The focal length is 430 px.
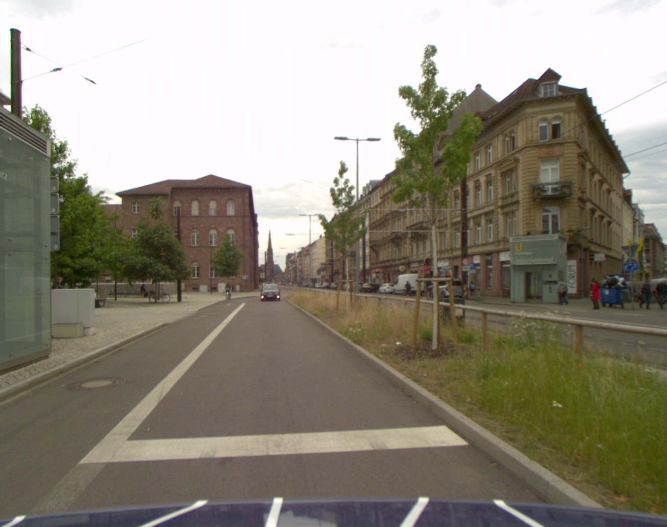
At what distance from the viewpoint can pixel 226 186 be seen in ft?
217

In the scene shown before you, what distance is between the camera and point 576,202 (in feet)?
116

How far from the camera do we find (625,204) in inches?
2552

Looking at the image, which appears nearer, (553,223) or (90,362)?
(90,362)

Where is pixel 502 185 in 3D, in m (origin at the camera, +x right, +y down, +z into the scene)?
(14.22, -6.68, 39.77)

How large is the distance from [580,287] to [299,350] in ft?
103

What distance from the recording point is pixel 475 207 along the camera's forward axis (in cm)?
4461

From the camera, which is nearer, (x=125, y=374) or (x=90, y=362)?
(x=125, y=374)

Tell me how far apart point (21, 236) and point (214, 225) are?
61.2 m

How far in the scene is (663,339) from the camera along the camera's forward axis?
12.7 m

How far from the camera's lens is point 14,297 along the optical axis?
22.2ft

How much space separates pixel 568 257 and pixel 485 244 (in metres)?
8.40

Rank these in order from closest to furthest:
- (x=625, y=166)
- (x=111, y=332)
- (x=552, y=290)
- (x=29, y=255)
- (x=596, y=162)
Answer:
(x=29, y=255) → (x=111, y=332) → (x=552, y=290) → (x=596, y=162) → (x=625, y=166)

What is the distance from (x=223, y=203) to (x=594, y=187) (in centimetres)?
4751

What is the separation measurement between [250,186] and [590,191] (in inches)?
1734

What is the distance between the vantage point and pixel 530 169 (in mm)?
36134

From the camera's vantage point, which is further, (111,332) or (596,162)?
(596,162)

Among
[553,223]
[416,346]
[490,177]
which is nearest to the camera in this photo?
[416,346]

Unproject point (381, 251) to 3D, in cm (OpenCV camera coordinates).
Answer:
(812, -208, 7892)

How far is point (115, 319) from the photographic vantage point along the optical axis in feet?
59.4

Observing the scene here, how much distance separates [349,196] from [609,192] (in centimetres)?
4411

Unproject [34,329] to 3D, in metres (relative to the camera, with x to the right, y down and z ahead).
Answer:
(-5.64, 1.25, 7.41)

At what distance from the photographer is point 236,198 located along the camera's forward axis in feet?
221
